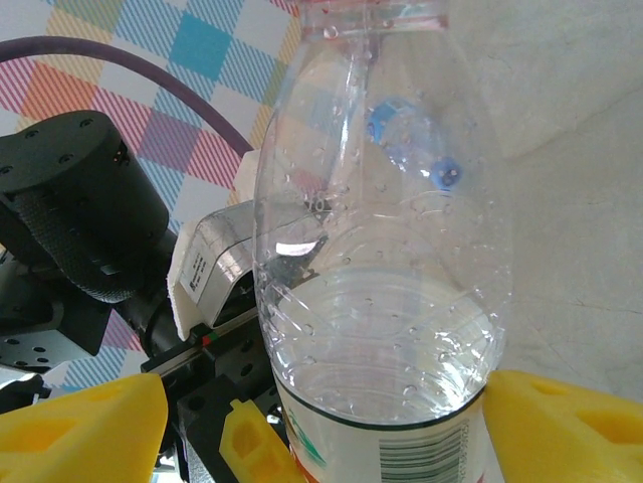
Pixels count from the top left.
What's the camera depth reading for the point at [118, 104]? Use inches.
roughly 25.8 in

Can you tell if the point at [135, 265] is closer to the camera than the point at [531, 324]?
yes

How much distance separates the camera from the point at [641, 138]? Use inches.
roughly 11.3 in

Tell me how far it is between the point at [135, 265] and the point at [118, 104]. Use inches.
roughly 22.7 in

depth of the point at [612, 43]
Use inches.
roughly 12.9 in

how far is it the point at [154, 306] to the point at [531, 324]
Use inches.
roughly 11.3 in

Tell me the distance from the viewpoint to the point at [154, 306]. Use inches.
roughly 7.6 in

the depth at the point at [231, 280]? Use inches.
roughly 5.1 in

